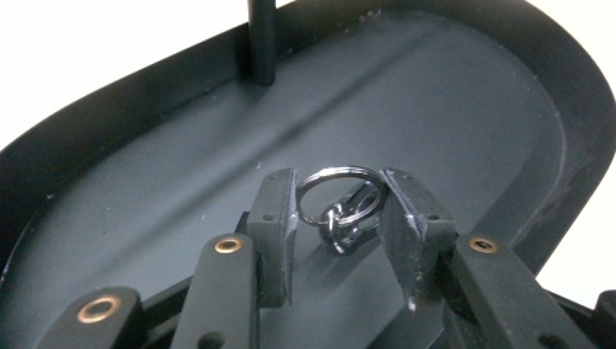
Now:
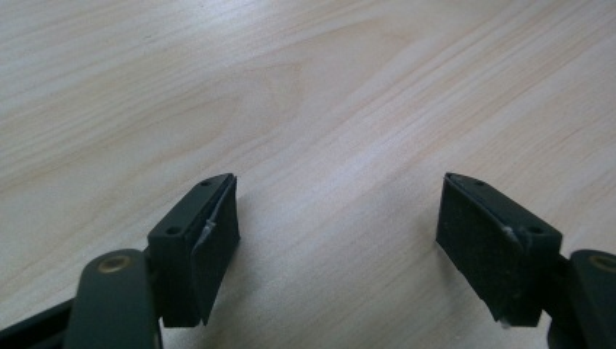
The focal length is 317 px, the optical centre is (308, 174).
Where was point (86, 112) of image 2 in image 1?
out of view
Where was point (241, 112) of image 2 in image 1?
out of view
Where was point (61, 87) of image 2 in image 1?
out of view
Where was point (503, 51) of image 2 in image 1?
out of view
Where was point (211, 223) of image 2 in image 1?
on the gripper
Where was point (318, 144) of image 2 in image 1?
out of view
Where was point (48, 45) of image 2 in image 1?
out of view
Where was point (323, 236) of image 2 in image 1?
out of view
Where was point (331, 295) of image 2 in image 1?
out of view
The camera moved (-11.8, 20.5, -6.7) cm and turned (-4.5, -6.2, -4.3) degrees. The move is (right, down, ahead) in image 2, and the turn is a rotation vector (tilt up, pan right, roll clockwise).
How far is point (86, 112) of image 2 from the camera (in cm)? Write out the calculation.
Same point in image 1: out of view, so can't triangulate
Depth by eye ≈ 12.1 cm
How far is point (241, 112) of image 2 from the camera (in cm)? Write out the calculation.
Same point in image 1: out of view, so can't triangulate
Depth by eye ≈ 12.5 cm
